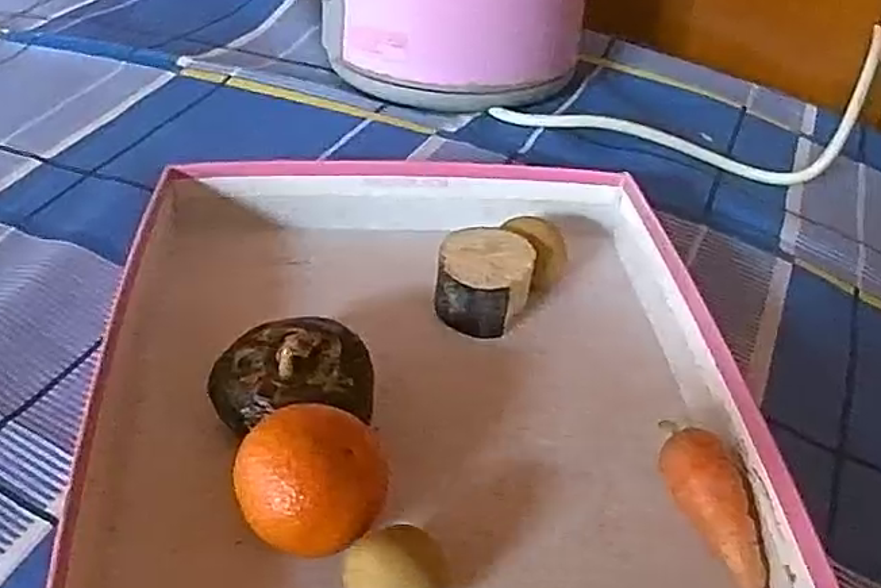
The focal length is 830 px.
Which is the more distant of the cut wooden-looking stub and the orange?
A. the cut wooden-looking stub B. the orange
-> A.
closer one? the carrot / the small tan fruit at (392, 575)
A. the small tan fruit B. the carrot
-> A.
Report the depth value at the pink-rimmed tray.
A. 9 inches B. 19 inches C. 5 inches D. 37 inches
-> A.
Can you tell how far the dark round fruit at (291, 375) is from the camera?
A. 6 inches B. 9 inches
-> B.
